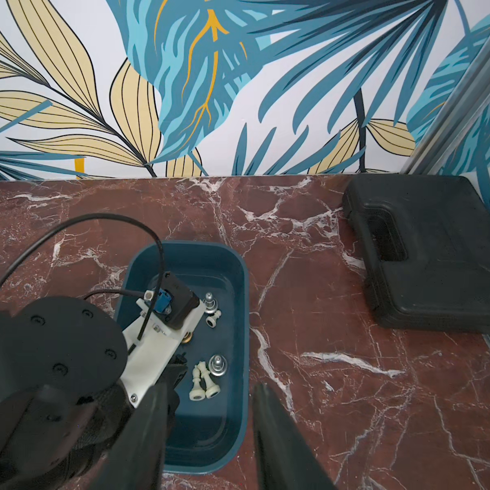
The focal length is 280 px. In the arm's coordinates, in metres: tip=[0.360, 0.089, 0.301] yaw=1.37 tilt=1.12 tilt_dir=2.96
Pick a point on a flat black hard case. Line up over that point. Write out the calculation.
Flat black hard case: pixel (436, 263)
Where the gripper would land: (214, 446)
Gap right in the image ≈ 0.297 m
Gap up in the image ≈ 0.188 m
Image right, in the arm's axes = (cos(yaw), sin(yaw)) = (cos(1.37), sin(1.37)) = (0.199, 0.980)
Image up, in the arm's axes = (-sin(yaw), cos(yaw)) = (-0.980, 0.199)
Move = gap right · image right + gap up · image up = 0.297 · (0.199, 0.980) + 0.188 · (-0.980, 0.199) = (-0.125, 0.328) m
Goal = tip + move = (0.360, 0.089) + (-0.125, 0.328) = (0.235, 0.417) m
Length of the move = √((-0.125)² + 0.328²) = 0.351 m
Already lined up (within 0.02 m)? 0.351 ≥ 0.02, so no
